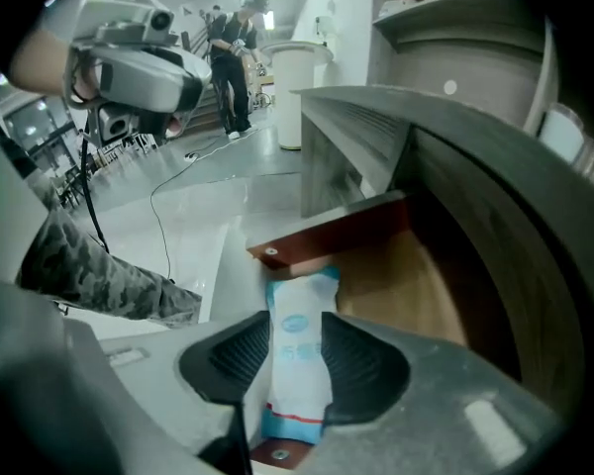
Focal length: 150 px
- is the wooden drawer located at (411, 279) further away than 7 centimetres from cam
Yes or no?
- Yes
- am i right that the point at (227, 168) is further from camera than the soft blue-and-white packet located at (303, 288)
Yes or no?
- Yes
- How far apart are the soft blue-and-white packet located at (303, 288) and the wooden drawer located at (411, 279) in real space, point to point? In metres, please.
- 0.105 metres
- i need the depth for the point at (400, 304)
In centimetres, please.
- 11.5 centimetres
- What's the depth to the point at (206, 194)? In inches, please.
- 33.8 inches
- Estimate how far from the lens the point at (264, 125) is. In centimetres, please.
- 167.9 centimetres
